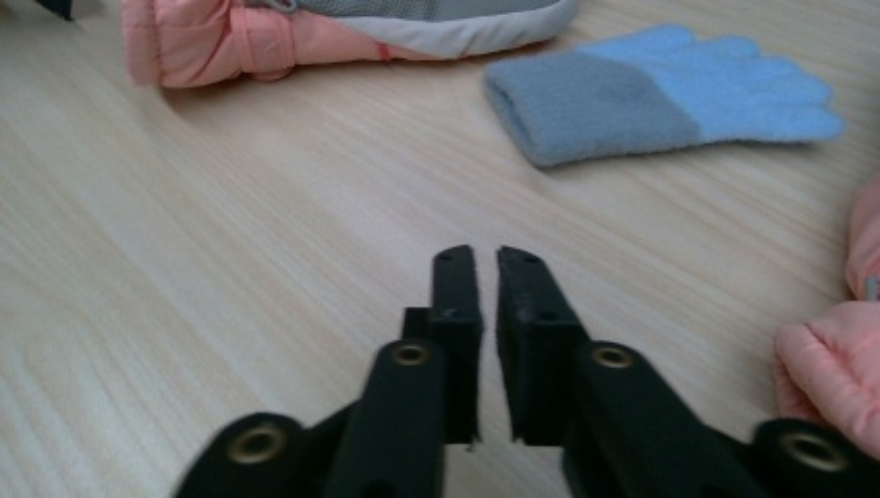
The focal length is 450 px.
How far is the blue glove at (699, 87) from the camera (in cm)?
18.8
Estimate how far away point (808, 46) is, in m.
0.213
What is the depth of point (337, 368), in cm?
13.6
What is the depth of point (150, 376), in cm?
13.5
